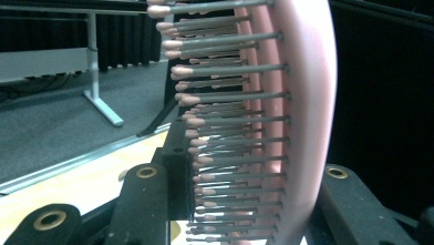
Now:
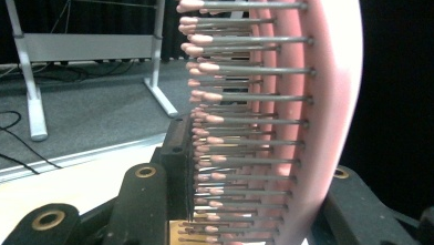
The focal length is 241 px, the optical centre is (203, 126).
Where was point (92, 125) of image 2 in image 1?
[34, 146]
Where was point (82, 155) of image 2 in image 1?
[28, 178]
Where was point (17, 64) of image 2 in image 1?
out of view
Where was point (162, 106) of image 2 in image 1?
[106, 117]
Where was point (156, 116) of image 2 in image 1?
[102, 128]
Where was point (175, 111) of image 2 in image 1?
[121, 120]
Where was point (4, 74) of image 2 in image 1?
out of view
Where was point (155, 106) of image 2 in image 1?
[99, 118]
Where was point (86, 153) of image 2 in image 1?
[32, 175]
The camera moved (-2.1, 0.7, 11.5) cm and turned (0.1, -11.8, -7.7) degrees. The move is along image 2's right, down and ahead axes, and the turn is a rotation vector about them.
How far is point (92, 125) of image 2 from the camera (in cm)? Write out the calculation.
In image 1: (34, 146)
Lens distortion: small
Without the rotation = (34, 146) rotated by (-0.1, 11.8, 7.7) degrees = (98, 127)
Disparity in x = 98 - 92 = 6 px, too small to triangulate
Depth by eye: about 133.1 cm
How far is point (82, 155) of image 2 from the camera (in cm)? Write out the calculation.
In image 1: (28, 178)
Lens distortion: small
Without the rotation = (28, 178) rotated by (-0.1, 11.8, 7.7) degrees = (90, 154)
Disparity in x = 90 - 82 = 8 px, too small to triangulate
Depth by eye: about 115.0 cm
